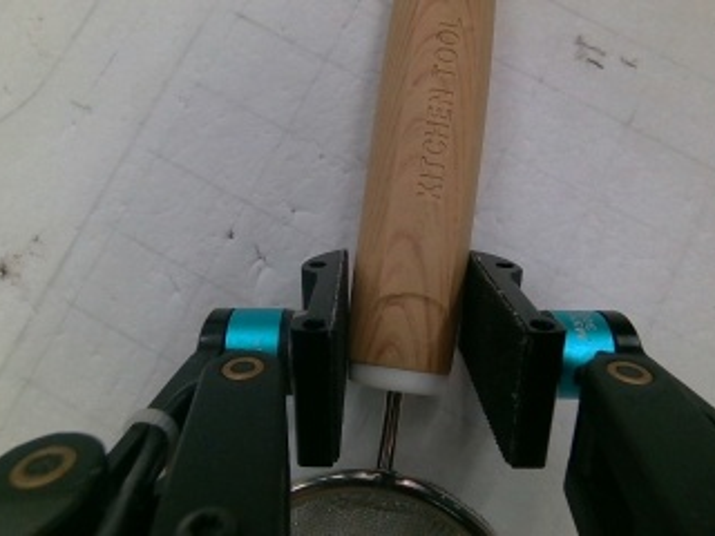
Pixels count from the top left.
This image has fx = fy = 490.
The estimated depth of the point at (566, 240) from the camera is 11cm.
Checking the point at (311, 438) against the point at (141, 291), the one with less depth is the point at (311, 438).
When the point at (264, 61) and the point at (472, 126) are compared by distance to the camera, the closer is the point at (472, 126).
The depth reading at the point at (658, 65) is 12cm.
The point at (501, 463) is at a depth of 11cm.
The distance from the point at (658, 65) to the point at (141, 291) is 13cm.
